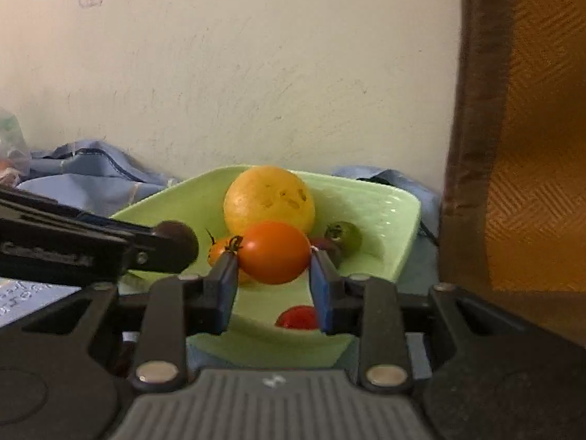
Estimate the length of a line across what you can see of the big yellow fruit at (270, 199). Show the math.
Actual size ≈ 6.3 cm
Opposite edges: (224, 200), (312, 199)
Size in pixels = √((312 - 224)² + (200 - 199)²) = 88 px
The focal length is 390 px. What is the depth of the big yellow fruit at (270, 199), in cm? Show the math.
Depth = focal length · actual size / size in pixels = 390 · 6.3 / 88 = 27.9 cm
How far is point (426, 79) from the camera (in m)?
0.281
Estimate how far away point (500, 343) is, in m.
0.058
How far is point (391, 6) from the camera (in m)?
0.269
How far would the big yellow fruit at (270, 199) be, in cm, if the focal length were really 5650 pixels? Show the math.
Depth = focal length · actual size / size in pixels = 5650 · 6.3 / 88 = 404.5 cm
